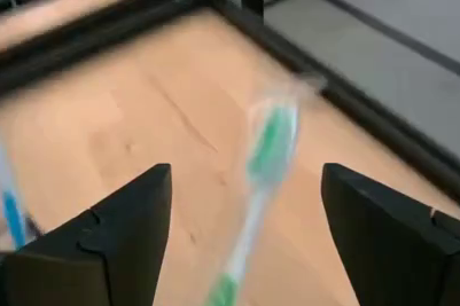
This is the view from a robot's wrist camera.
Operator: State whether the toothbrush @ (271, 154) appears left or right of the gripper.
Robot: Relative to the end effector, the toothbrush @ (271, 154) falls on the right.
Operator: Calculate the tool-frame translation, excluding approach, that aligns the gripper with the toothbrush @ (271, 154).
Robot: In gripper coordinates, pointing the fingers straight at the toothbrush @ (271, 154) calls for a shift of 3.7 cm right and 7.6 cm down.
